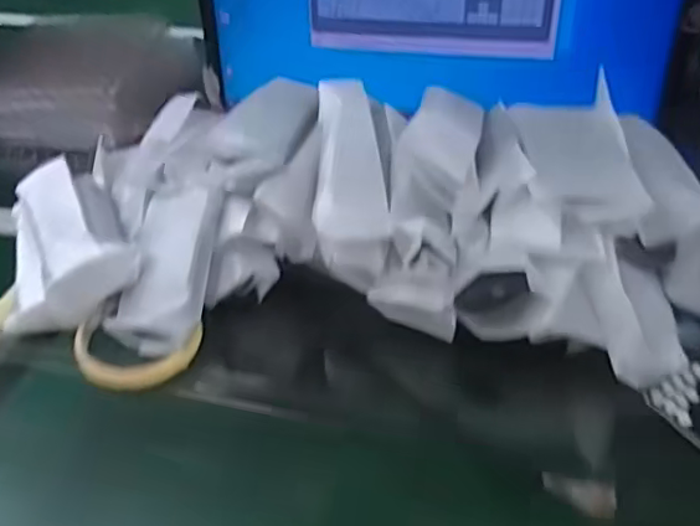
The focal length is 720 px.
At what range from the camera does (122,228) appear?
559 mm

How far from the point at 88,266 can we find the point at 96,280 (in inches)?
0.53

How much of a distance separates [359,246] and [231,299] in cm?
11.4

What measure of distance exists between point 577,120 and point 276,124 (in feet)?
0.721

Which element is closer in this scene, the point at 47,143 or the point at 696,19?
the point at 696,19

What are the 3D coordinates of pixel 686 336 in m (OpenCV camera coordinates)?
(0.230, 0.050, 0.489)

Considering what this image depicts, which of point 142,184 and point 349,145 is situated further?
point 142,184

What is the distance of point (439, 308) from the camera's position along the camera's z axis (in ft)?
1.576

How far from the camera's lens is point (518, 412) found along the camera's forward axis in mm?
527

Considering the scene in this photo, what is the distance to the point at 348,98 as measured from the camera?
538 mm

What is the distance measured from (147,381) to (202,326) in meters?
0.053

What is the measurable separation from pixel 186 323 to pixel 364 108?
0.200m

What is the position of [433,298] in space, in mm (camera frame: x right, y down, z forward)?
(56, 24, 481)

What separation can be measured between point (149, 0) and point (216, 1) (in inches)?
39.08

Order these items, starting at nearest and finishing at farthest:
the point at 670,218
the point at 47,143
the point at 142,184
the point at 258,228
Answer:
the point at 670,218, the point at 258,228, the point at 142,184, the point at 47,143

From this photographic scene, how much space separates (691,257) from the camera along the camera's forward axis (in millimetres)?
473

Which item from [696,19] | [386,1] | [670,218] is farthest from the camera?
[386,1]

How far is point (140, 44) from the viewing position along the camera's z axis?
3.146ft

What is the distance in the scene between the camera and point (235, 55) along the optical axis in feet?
2.635

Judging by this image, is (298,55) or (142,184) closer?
(142,184)

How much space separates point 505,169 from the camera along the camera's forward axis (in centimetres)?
46.5

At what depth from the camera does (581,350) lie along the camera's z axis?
1.586ft

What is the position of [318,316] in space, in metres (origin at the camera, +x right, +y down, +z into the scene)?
(-0.025, 0.043, 0.565)
